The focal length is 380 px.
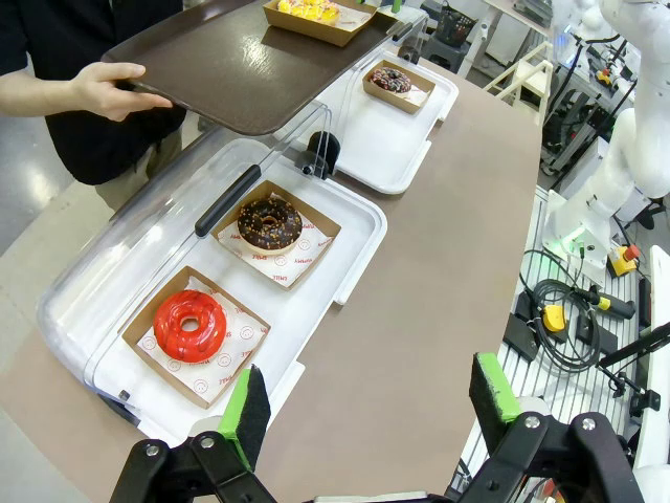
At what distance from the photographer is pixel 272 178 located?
1.973ft

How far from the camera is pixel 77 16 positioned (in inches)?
13.43

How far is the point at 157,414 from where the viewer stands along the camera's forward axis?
38.6 centimetres

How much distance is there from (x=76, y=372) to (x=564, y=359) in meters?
0.866

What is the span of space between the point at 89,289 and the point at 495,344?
55.0cm

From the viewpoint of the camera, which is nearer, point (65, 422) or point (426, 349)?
point (65, 422)

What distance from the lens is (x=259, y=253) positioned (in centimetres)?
51.3

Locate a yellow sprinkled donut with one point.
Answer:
(308,12)

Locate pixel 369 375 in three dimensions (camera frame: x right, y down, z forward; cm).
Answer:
(4.7, 15.8, 48.5)

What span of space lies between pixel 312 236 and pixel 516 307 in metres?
0.480

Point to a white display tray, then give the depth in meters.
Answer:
(356, 225), 0.589 meters

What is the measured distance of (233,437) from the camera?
0.323 feet

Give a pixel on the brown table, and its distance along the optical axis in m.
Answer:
(420, 293), 0.563 m

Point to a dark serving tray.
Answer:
(229,72)

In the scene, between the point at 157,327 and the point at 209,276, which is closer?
the point at 157,327

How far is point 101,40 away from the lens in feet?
1.313

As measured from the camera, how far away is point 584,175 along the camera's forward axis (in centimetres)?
163.4

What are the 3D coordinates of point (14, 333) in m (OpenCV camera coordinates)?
(-1.312, 0.317, 1.137)

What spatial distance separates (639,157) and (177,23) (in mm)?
880

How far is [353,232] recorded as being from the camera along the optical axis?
58.4 cm

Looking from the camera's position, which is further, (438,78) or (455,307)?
(438,78)

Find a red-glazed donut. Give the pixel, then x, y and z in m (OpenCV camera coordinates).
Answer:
[191,324], at (-0.178, 0.085, 0.447)

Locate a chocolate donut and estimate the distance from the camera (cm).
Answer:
[269, 221], 52.8 cm
